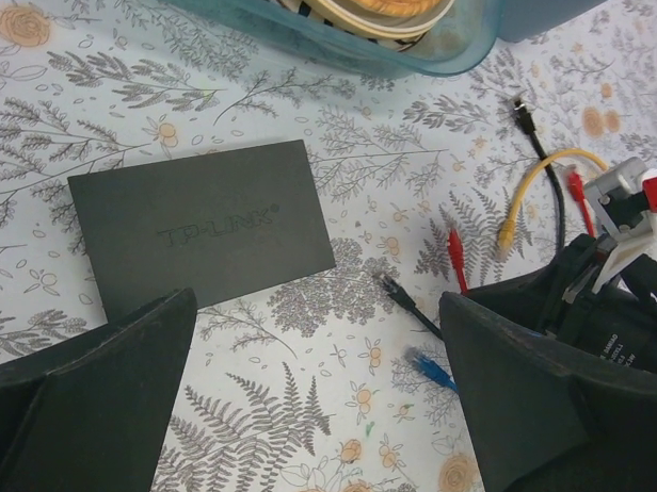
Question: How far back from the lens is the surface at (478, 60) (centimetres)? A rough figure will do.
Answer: 32 centimetres

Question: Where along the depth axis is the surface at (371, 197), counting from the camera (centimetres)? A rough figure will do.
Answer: 36 centimetres

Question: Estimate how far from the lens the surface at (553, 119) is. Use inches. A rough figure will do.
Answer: 19 inches

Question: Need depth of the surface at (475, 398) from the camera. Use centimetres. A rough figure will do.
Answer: 12 centimetres

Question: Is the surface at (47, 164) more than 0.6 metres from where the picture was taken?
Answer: no

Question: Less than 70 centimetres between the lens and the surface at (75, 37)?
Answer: yes

